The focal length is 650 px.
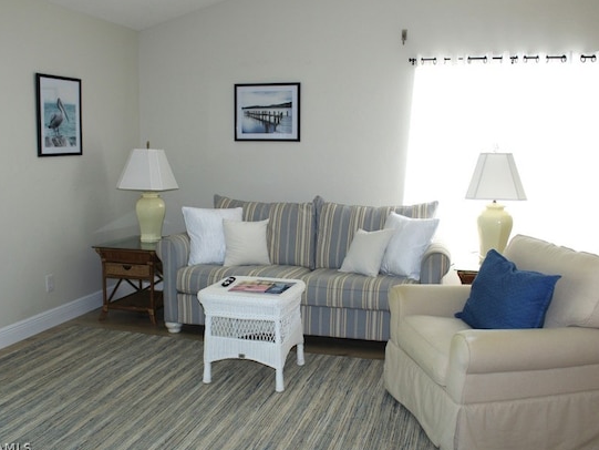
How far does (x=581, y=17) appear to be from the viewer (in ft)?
15.2

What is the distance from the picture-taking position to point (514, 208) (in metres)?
4.85

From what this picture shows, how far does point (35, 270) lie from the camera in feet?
14.9

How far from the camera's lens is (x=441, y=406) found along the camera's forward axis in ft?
9.19

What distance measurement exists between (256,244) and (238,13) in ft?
6.62

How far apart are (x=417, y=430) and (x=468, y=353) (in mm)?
667

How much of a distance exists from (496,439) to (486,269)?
832 millimetres

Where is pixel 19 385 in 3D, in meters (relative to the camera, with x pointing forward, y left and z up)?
(3.60, 1.55, -0.89)

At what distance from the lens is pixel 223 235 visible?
4.68m

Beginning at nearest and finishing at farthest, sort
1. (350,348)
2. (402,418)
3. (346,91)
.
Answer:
(402,418)
(350,348)
(346,91)

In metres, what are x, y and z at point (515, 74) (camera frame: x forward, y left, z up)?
(4.76, -1.60, 1.11)

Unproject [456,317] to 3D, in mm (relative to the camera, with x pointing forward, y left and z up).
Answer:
(3309, -809, -476)

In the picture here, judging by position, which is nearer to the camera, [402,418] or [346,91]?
[402,418]

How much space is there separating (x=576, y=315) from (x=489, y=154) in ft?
5.84

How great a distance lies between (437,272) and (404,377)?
0.97 m

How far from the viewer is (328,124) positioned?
5.22 meters

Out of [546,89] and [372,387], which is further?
[546,89]

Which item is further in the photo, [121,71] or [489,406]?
[121,71]

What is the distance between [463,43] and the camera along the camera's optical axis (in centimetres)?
486

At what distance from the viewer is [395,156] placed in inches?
200

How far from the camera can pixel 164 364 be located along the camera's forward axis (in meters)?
3.98

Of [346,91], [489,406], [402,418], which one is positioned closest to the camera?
[489,406]

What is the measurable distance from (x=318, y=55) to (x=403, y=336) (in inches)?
108
